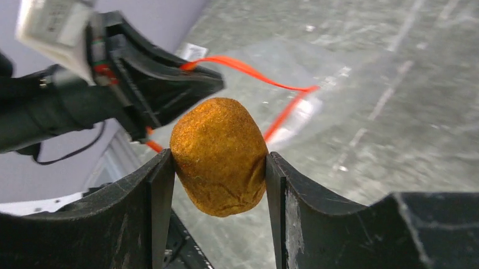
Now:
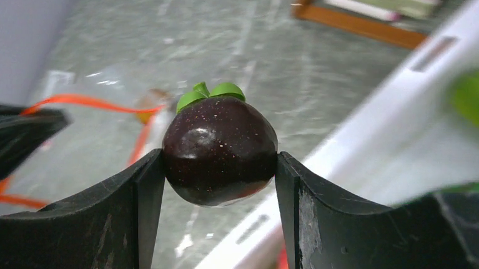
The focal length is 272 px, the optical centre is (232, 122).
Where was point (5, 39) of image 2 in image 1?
[160, 10]
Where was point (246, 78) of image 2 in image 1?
[396, 80]
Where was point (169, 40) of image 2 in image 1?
[310, 28]
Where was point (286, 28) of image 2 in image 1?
[465, 27]
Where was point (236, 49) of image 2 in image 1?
[389, 45]
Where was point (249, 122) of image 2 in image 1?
moved
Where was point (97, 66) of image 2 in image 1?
[230, 45]
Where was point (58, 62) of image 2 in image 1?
[194, 37]
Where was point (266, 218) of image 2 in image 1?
hidden
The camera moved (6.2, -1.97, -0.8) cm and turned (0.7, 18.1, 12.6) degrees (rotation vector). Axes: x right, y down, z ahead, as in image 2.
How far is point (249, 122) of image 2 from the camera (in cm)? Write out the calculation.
Same point in image 1: it moved, so can't triangulate
Depth ≈ 13.4 cm
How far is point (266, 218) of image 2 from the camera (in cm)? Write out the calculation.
Same point in image 1: hidden, so can't triangulate
Depth ≈ 23.2 cm
